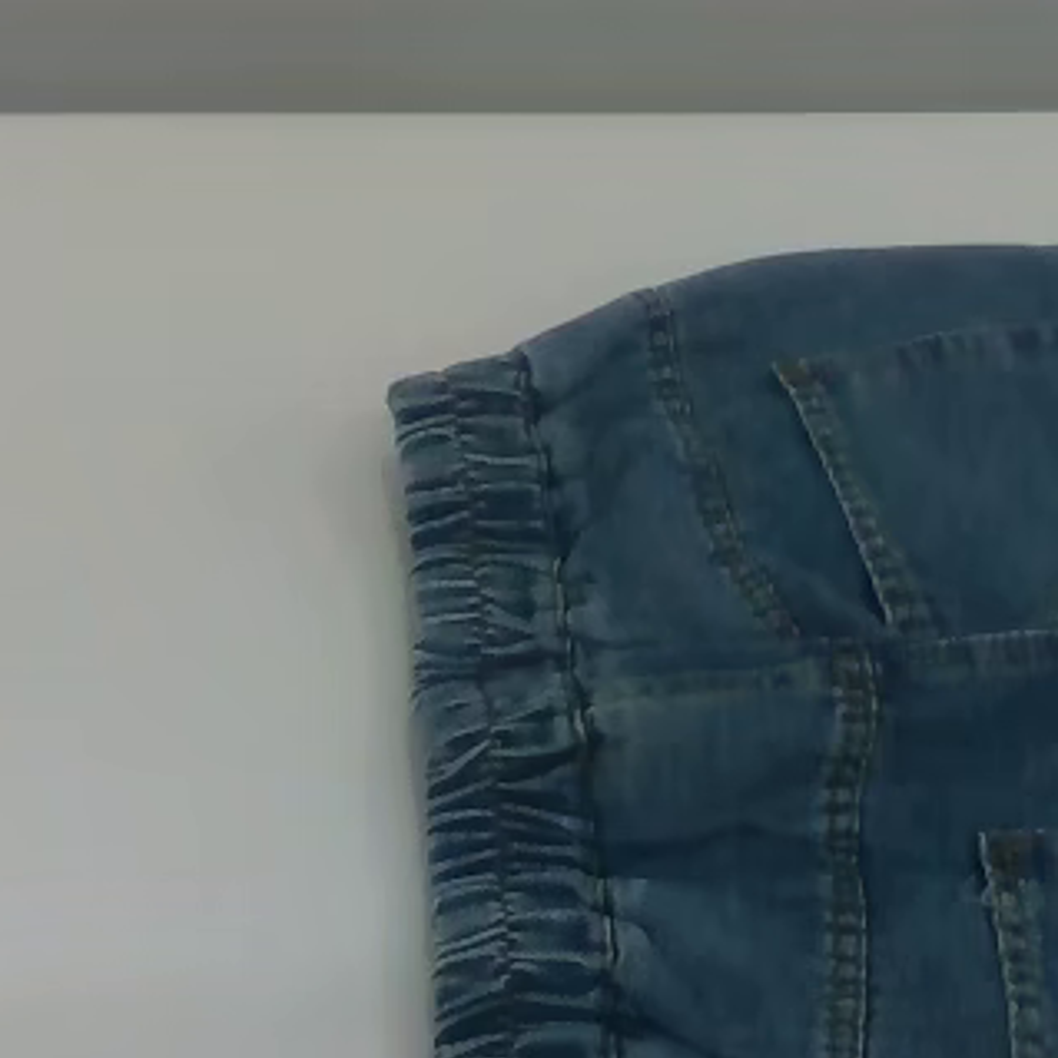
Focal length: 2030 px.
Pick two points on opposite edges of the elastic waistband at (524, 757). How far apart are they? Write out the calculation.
True size ≈ 4.2 cm
Endpoints: (424, 765), (590, 753)
Size in the image = √((590 - 424)² + (765 - 753)²) = 166 px
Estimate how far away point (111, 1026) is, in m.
0.480
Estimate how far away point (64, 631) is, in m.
0.551
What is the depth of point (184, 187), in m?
0.666
